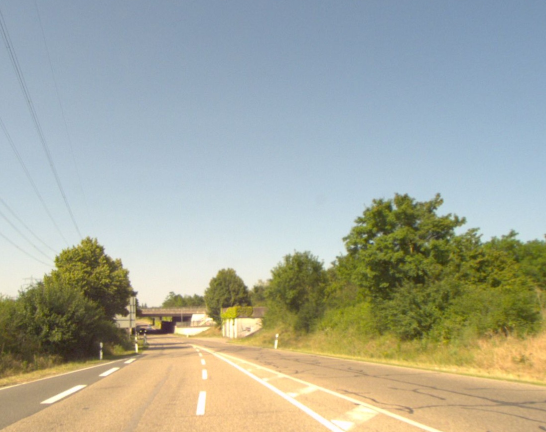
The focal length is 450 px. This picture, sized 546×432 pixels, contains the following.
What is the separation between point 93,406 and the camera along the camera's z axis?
8964mm

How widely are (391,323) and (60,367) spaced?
1689 cm

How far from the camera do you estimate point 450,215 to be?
87.3 ft

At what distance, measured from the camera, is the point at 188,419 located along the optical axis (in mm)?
7582

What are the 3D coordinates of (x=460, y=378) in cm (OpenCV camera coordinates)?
(551, 485, 1383)

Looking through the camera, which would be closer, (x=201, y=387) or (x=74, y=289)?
(x=201, y=387)

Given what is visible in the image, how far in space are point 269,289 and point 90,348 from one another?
68.7 ft

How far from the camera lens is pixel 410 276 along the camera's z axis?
2397 centimetres

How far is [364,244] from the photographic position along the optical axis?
2530cm

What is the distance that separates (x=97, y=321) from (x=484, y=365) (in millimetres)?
19697

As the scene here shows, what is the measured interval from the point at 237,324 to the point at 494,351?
45.9 m

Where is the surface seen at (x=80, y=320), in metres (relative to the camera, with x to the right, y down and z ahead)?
(-9.97, 5.11, 21.77)

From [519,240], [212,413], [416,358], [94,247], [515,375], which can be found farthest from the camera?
[519,240]

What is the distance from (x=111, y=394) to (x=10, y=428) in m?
4.17

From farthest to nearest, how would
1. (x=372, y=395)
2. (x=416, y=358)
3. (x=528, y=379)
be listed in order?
1. (x=416, y=358)
2. (x=528, y=379)
3. (x=372, y=395)

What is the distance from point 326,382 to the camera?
42.3ft

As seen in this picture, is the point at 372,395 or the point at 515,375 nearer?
the point at 372,395

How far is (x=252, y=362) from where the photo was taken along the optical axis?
20.5 meters

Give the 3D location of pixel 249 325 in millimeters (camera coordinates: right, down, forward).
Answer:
(-3330, 14664, 60442)

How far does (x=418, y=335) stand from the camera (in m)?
22.3

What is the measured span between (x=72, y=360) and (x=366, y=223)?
1761 centimetres

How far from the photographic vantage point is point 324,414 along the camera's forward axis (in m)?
8.12
